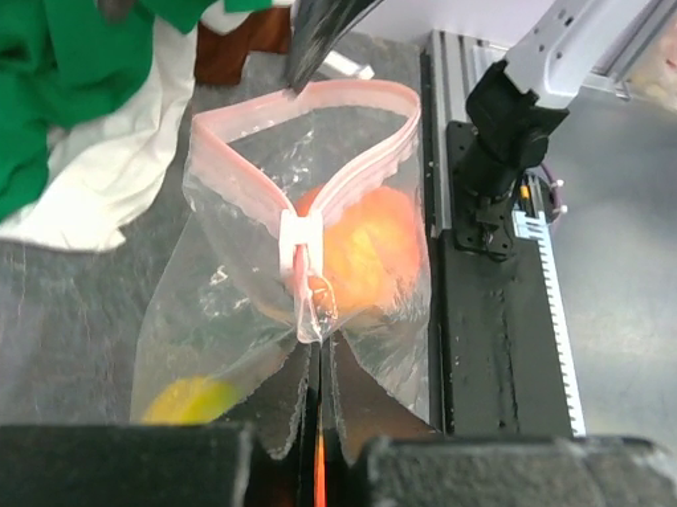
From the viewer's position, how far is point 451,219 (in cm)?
57.8

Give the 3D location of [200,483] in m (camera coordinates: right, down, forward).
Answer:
(-0.008, 0.014, 0.031)

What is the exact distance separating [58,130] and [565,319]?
547 mm

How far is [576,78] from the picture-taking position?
47.3 cm

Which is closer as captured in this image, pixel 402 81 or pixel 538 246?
pixel 538 246

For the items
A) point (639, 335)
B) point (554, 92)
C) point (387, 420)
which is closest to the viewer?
point (387, 420)

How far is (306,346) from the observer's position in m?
0.120

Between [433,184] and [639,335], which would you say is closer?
[639,335]

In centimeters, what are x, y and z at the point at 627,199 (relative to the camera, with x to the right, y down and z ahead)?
(36.7, -6.9, 66.5)

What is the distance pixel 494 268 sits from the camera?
21.86 inches

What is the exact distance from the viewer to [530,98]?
47.9cm

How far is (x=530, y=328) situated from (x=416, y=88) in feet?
1.191

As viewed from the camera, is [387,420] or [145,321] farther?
[145,321]

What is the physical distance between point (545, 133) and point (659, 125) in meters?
0.388

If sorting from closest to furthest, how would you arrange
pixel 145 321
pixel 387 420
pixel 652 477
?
1. pixel 652 477
2. pixel 387 420
3. pixel 145 321

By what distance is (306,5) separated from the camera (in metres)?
0.174

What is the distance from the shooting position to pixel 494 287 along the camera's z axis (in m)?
0.540

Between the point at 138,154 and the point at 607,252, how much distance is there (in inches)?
20.74

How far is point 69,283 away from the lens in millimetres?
446

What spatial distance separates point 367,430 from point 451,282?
0.471 meters

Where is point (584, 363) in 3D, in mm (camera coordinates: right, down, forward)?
(243, 109, 512)

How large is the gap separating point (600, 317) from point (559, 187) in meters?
0.171

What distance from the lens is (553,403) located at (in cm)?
47.8
